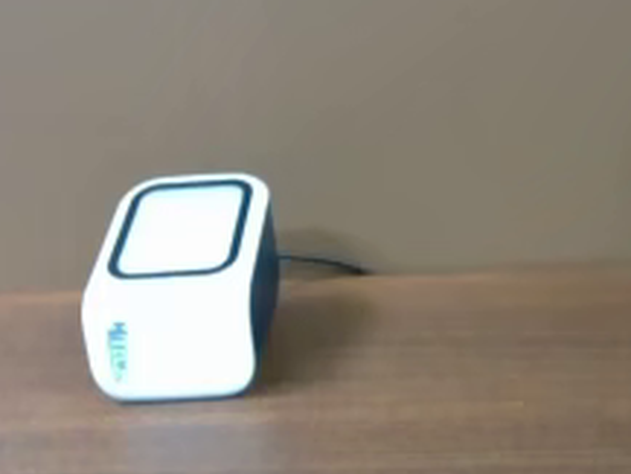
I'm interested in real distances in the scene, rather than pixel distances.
**Distance between the spot at pixel <248, 97> and the spot at pixel <324, 15> please
No need to be exact. Answer in a sentence.**
The spot at pixel <324, 15> lies at a distance from the spot at pixel <248, 97> of about 73mm.

**distance from camera to the spot at pixel <324, 15>? No need to be exact. Answer in a sentence.**
Relative to the camera, the spot at pixel <324, 15> sits at a depth of 596mm.

**Checking: how far is the spot at pixel <106, 33> from my camera right now? No need to be exact. Answer in a sentence.**
From where the picture was taken, the spot at pixel <106, 33> is about 627mm away.

**Let me know whether the spot at pixel <248, 97> is farther from the camera than 300mm. Yes or no?**
yes

